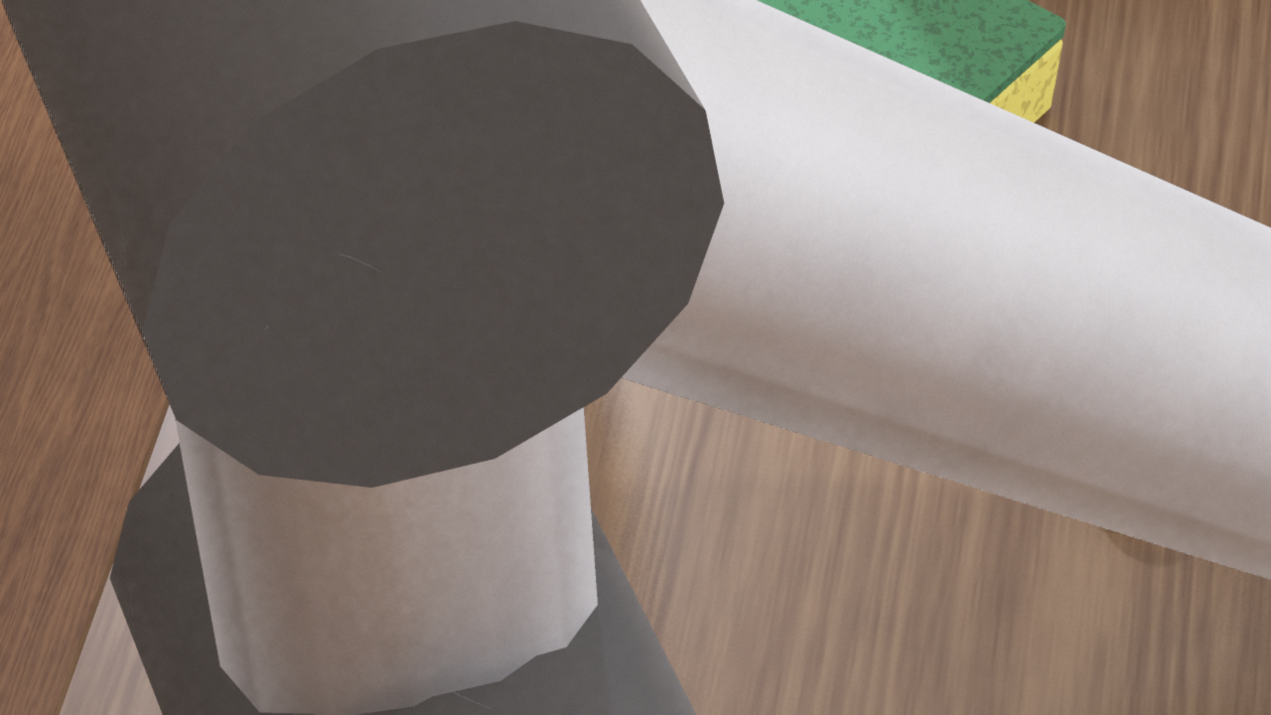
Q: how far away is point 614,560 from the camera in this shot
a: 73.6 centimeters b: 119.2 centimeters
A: a
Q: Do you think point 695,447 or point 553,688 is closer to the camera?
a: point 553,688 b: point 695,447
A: a
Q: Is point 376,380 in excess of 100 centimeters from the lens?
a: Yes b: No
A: b
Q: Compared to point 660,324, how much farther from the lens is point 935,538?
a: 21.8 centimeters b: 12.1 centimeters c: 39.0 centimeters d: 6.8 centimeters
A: c
